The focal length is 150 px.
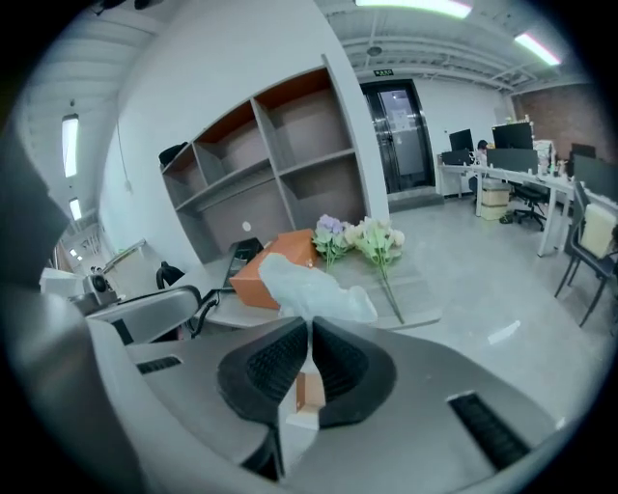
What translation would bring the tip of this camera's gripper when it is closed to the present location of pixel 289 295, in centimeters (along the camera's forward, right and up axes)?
(0.5, -1.0, 1.0)

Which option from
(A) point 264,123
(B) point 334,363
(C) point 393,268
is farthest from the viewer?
(A) point 264,123

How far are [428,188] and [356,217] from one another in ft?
10.43

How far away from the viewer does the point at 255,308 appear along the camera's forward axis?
0.31 meters

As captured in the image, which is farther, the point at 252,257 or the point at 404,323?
the point at 252,257

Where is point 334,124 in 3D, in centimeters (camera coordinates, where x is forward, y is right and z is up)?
(42.8, 8.7, 42.2)

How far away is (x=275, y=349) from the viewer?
68 mm

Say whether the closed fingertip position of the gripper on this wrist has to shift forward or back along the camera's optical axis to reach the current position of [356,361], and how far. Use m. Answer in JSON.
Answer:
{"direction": "back", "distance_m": 0.047}

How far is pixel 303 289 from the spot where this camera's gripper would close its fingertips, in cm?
1.6

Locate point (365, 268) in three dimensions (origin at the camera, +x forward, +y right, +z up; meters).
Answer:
(0.331, 0.133, -0.063)

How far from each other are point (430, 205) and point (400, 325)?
325.7 cm

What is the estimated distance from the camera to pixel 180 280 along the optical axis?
0.61 m

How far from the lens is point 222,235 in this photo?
0.75 metres

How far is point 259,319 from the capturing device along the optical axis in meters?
0.28

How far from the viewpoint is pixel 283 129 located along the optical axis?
465 mm

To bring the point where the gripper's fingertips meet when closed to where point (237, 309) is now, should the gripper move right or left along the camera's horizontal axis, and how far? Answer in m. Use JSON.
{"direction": "left", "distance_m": 0.180}

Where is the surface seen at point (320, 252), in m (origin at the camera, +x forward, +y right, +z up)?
(0.407, 0.028, -0.028)

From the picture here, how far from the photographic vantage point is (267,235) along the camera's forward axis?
693mm

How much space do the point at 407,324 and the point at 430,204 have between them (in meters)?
3.29

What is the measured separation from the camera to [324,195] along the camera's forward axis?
557mm

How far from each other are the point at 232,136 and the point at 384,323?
2.663ft

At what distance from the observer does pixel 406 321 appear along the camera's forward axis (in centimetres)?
18.3

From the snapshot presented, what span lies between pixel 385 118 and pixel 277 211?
3259 millimetres

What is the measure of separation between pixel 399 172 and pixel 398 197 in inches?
21.30

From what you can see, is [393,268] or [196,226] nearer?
[393,268]

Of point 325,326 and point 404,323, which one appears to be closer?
point 325,326

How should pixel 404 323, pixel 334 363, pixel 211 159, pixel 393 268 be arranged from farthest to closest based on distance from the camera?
1. pixel 211 159
2. pixel 393 268
3. pixel 404 323
4. pixel 334 363
